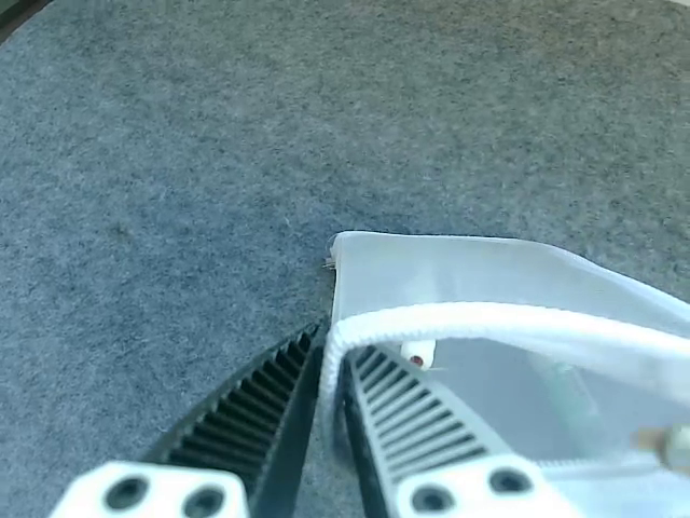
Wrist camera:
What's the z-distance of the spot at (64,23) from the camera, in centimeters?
40.5 centimeters
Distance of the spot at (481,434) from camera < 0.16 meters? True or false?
true
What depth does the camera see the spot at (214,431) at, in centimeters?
9.3 centimeters
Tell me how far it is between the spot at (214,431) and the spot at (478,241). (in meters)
0.236 meters
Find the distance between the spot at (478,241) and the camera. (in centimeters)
29.9 centimeters
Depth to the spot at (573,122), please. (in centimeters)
34.0 centimeters
